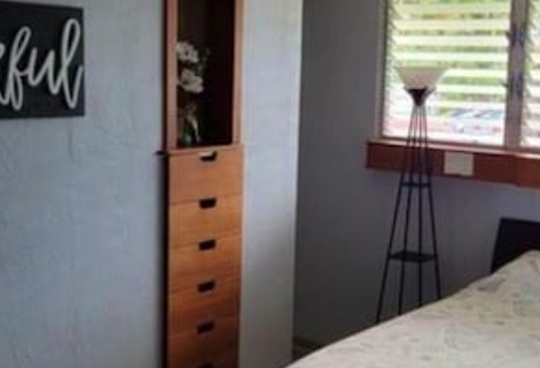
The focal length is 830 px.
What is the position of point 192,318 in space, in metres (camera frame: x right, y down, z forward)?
(-0.32, 0.56, 3.49)

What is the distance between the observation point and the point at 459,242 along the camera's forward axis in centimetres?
420

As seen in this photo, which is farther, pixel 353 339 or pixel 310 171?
pixel 310 171

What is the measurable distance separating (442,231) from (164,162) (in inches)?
65.7

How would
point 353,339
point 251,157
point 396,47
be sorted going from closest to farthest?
point 353,339 → point 251,157 → point 396,47

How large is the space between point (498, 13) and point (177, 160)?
1.80m

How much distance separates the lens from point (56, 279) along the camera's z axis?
9.72 ft

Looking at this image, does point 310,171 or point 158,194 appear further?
point 310,171

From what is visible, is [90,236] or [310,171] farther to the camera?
[310,171]

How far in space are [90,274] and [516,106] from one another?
2.18 meters

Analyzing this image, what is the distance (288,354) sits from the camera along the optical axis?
413 cm

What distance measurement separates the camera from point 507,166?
12.7 ft

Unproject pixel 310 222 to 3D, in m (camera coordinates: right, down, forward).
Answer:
(0.24, 0.22, 4.78)

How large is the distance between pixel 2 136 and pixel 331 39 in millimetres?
2306

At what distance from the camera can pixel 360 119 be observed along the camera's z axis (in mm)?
4506

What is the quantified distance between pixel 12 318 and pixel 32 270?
0.17m

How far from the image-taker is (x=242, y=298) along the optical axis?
3.76 m

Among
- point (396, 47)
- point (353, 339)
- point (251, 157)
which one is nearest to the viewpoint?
point (353, 339)

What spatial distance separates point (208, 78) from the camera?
3.64 metres

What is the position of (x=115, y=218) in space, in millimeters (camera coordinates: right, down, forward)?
(-573, 126, 3139)

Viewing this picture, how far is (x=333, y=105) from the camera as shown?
15.1 feet

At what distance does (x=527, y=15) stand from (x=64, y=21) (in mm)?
2225

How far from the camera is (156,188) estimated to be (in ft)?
10.8
